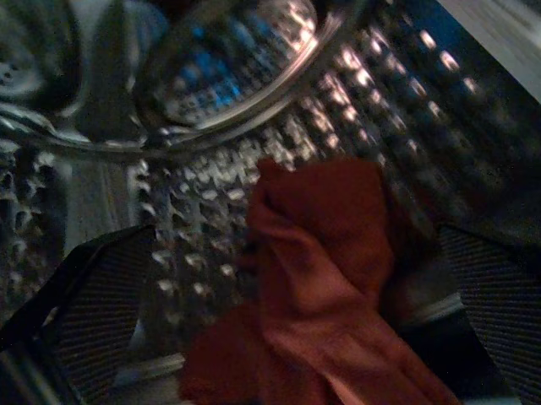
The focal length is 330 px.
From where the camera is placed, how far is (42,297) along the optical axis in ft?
0.211

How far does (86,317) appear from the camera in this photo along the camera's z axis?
0.067 meters

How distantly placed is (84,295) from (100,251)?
13mm

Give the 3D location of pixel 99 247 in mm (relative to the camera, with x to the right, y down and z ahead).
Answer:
(-40, 11, 78)

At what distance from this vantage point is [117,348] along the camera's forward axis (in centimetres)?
7.8

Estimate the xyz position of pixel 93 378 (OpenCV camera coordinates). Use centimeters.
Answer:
(-3.7, 3.7, 6.9)

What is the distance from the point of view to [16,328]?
5.7cm

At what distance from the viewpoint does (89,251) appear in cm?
7.7

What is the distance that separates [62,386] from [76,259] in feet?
0.086

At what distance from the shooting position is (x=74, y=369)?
0.062 m

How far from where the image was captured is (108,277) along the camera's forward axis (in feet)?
0.252

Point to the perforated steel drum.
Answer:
[203,202]

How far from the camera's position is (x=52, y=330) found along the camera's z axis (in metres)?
0.058
